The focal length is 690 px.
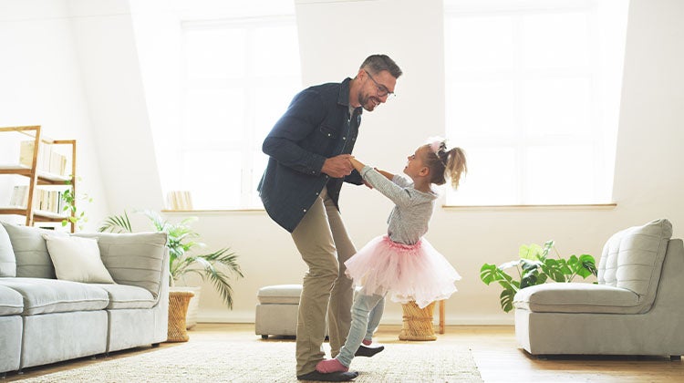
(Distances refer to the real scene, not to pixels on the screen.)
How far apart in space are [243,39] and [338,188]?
13.9 feet

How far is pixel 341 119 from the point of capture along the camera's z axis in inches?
113

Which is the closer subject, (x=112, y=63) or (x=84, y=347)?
(x=84, y=347)

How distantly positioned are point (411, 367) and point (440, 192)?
830 millimetres

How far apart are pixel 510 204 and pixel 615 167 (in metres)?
0.93

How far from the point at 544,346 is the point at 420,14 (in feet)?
10.1

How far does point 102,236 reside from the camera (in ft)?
14.5

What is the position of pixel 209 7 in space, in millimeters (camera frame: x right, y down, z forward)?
(-1265, -1752, 6594)

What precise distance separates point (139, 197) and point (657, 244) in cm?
457

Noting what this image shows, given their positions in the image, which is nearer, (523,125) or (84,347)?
(84,347)

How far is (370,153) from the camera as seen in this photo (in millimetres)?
6129

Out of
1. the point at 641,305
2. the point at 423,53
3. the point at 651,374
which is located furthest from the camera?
the point at 423,53

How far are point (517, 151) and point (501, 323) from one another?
5.21 feet

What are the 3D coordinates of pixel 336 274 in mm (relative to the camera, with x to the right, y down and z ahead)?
(-23, 327, 2713)

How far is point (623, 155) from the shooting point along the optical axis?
5883 mm

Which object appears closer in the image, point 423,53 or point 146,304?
point 146,304

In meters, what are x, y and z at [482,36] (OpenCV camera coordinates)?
(1.31, -1.44, 6.45)

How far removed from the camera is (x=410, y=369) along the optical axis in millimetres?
3119

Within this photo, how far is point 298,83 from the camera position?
6.75 meters

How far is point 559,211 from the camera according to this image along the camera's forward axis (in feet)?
19.7

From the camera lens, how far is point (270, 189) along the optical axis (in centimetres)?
278

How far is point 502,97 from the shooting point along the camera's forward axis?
6.46 meters

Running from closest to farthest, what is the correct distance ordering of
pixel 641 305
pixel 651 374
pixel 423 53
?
1. pixel 651 374
2. pixel 641 305
3. pixel 423 53
